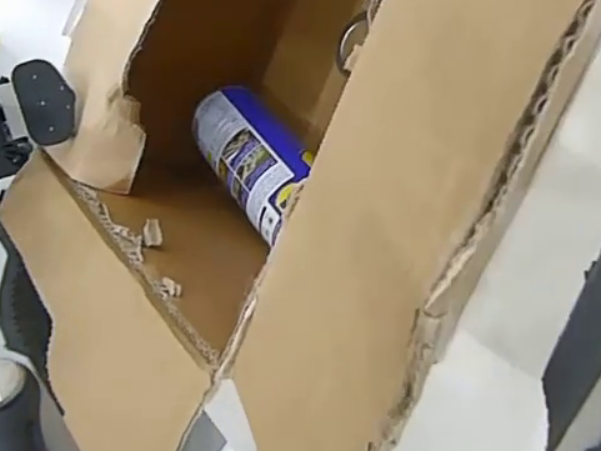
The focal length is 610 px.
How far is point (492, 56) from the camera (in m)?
0.165
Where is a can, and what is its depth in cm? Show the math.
Pixel: (248, 146)
Edge pixels: (224, 182), (289, 135)
Span in pixels = √((289 − 224)² + (182 − 135)²) = 80 px
Real span ≈ 5.7 cm
Distance = focal length × real span / span in pixels = 610 × 5.7 / 80 = 43.5 cm
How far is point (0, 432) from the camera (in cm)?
7.3
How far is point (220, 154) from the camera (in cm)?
44.5
